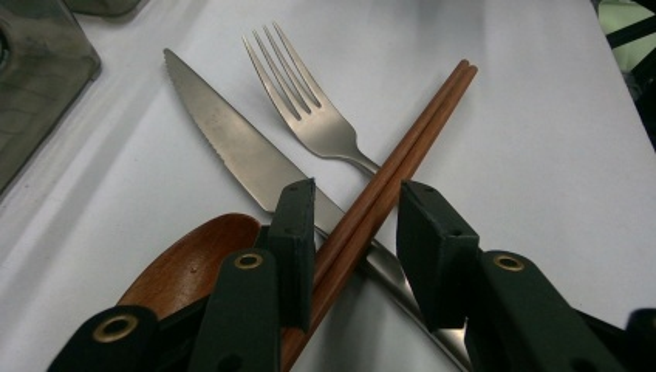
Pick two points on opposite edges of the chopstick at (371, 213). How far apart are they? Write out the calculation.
Physical size: about 1.1 cm
Opposite edges: (354, 202), (383, 220)
Apparent size = sqrt((383 - 354)^2 + (220 - 202)^2) = 34 px
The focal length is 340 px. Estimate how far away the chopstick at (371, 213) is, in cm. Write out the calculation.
Distance from the camera = focal length * physical size / apparent size = 340 * 1.1 / 34 = 11.0 cm
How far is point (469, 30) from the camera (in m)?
0.190
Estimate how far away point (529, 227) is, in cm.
13.0
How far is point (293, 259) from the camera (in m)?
0.070
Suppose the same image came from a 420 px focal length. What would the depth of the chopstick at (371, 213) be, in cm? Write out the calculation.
Distance from the camera = focal length * physical size / apparent size = 420 * 1.1 / 34 = 13.6 cm
